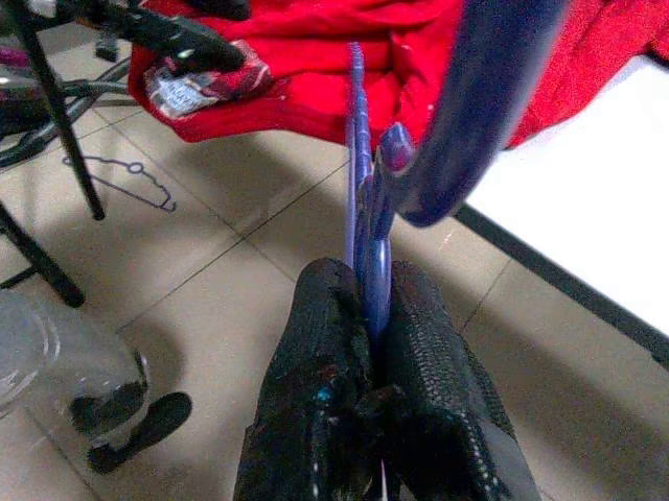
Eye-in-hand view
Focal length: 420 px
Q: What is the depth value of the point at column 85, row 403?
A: about 0.445 metres
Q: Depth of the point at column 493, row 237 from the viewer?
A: about 0.236 metres
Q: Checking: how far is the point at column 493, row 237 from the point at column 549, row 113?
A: about 0.087 metres
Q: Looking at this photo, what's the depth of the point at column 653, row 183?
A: about 0.270 metres
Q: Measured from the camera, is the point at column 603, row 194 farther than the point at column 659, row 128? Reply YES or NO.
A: NO
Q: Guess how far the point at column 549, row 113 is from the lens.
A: about 0.253 metres
